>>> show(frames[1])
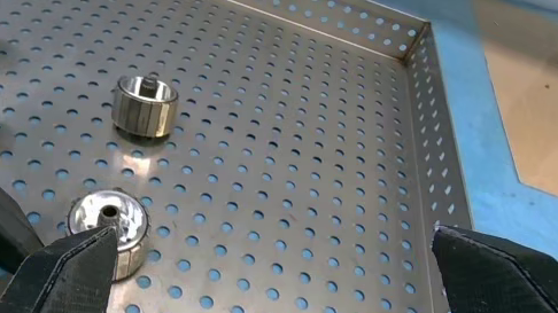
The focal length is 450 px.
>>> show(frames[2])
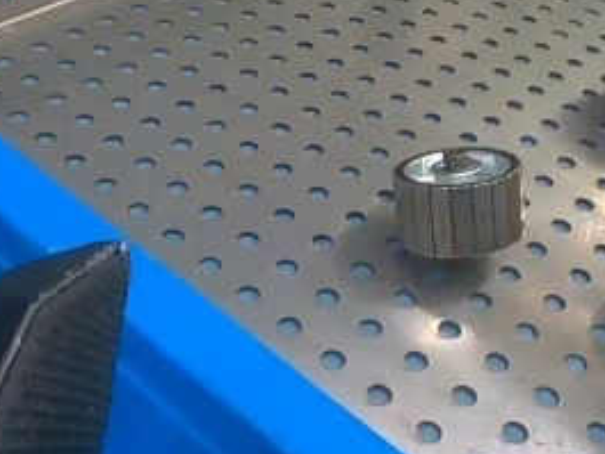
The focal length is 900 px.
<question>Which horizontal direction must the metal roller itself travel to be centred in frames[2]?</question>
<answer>left</answer>
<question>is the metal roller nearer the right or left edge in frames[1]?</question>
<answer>left</answer>
